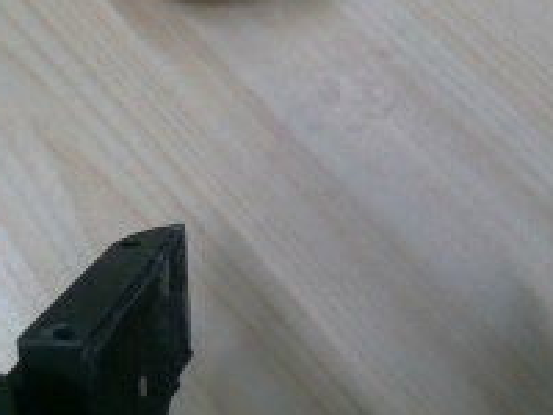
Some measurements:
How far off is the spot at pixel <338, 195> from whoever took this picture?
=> Its depth is about 0.123 meters.
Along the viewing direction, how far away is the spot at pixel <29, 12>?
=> The spot at pixel <29, 12> sits about 0.142 meters away.
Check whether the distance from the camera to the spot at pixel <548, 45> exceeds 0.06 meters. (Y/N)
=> Y.
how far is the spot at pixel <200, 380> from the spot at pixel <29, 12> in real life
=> Looks like 0.092 meters.
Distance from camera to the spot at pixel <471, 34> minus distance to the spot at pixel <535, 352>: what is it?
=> Roughly 0.020 meters farther from the camera.
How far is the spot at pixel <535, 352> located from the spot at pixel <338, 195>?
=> 0.049 meters
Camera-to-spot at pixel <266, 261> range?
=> Looks like 0.120 meters.
